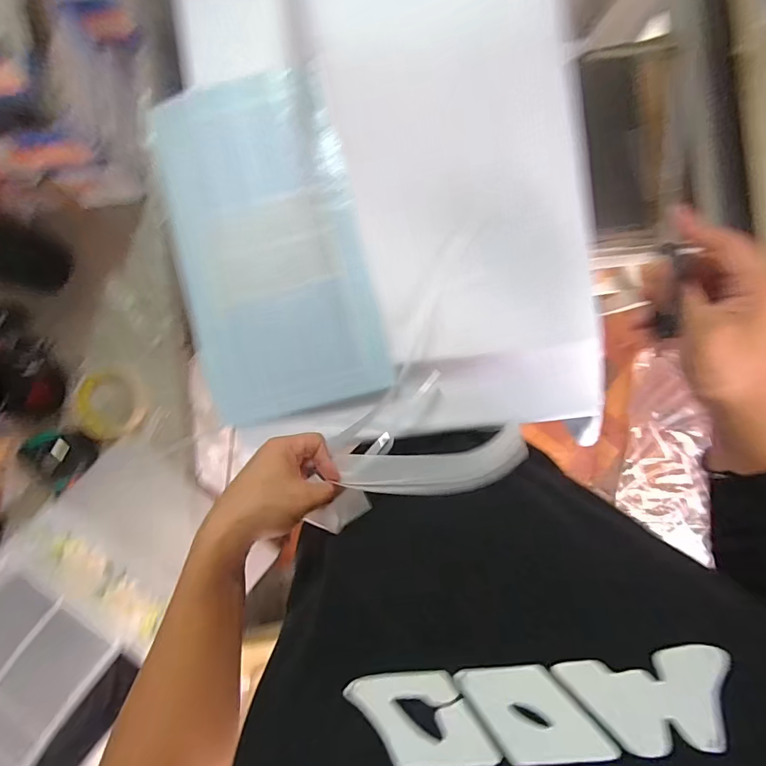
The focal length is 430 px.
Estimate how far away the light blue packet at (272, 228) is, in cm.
45.7
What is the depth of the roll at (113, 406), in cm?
59.2
